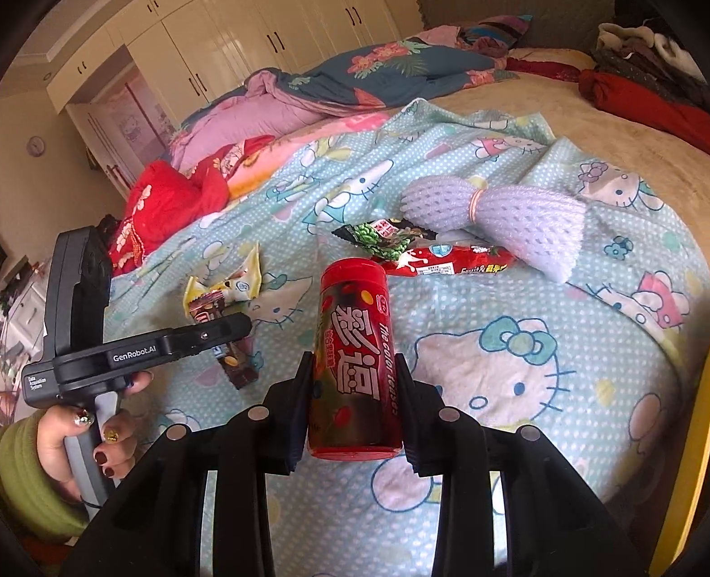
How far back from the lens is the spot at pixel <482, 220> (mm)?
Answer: approx. 174mm
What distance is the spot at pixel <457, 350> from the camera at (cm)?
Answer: approx. 15.0cm
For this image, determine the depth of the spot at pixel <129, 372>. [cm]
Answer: approx. 10.5cm
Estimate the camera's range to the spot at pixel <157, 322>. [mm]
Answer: approx. 312mm
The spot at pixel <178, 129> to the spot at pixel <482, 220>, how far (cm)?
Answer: approx. 129.1cm
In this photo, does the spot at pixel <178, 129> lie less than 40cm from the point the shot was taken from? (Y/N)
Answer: N
